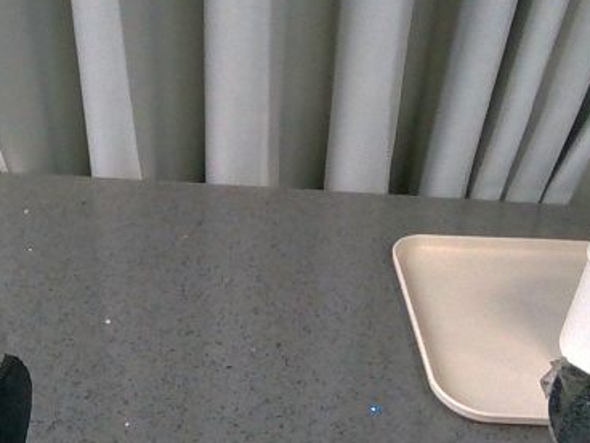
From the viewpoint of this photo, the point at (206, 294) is 52.5 cm away.
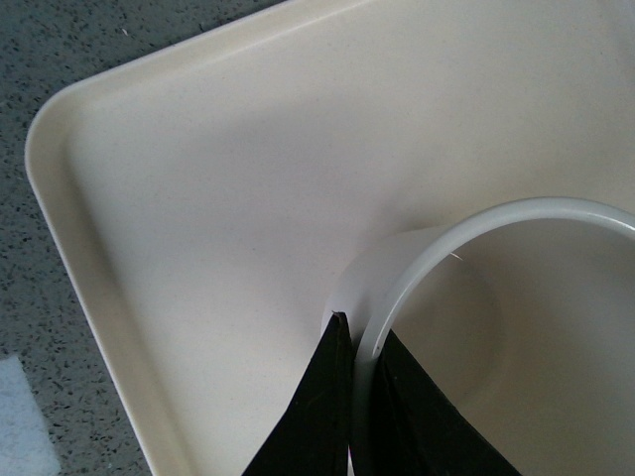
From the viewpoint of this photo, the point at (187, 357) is 18.3 cm away.
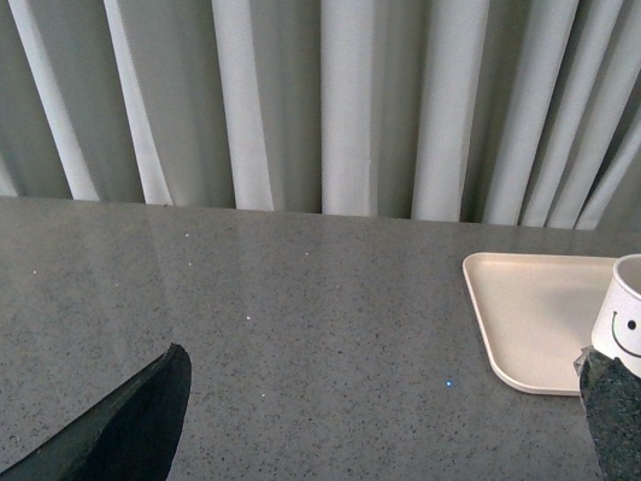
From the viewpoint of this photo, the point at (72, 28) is 63.2 cm away.
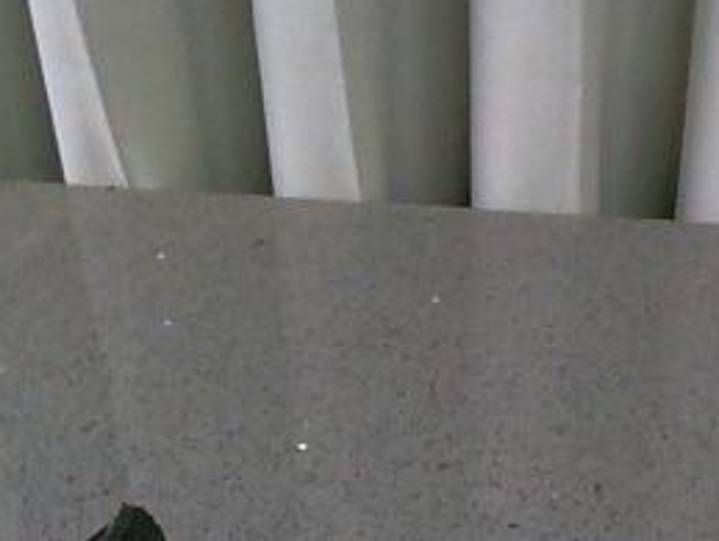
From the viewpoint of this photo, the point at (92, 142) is 74.0 cm away.
